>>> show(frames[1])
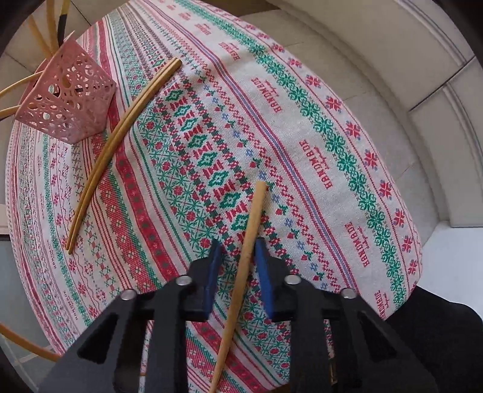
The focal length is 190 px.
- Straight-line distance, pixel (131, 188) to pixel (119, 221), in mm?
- 32 mm.
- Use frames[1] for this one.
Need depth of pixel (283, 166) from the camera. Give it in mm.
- 135 mm.
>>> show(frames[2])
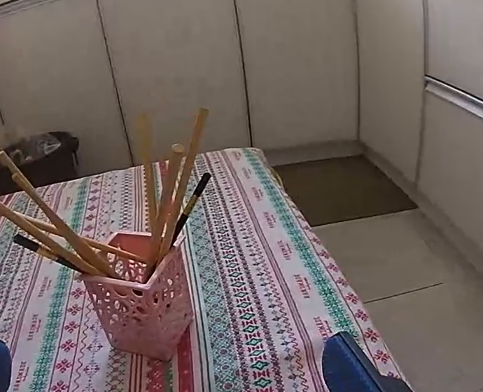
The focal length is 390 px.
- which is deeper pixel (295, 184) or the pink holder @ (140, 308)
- Pixel (295, 184).
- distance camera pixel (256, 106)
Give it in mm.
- 1266 mm.
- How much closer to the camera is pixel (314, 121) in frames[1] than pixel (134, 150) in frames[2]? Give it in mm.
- 1116 mm.
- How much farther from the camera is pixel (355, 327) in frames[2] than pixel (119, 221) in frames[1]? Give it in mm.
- 223 mm.
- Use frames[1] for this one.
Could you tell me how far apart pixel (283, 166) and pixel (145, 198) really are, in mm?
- 113 mm.
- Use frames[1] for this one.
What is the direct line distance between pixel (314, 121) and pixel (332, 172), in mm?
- 45 mm.
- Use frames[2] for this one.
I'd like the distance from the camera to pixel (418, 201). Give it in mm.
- 1101 mm.
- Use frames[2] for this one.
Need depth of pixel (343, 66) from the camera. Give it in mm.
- 1248 mm.
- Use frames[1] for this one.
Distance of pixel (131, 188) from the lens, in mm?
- 143 mm.
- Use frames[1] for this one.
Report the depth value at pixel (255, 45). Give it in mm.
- 147 mm.
